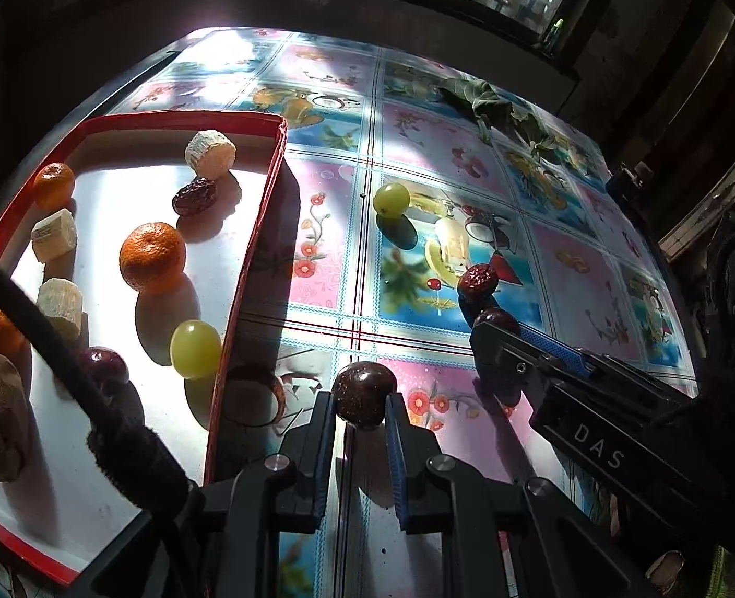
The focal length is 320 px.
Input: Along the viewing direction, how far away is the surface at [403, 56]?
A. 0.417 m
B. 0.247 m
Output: A
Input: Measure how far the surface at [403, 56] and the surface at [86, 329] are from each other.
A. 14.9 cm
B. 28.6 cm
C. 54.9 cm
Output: C
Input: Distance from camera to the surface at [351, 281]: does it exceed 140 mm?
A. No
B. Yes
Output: B
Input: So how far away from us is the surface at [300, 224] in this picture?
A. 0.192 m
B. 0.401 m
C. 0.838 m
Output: A
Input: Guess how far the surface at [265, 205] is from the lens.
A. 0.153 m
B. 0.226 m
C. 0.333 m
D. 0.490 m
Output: A
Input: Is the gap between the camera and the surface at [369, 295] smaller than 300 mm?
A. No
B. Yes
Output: B
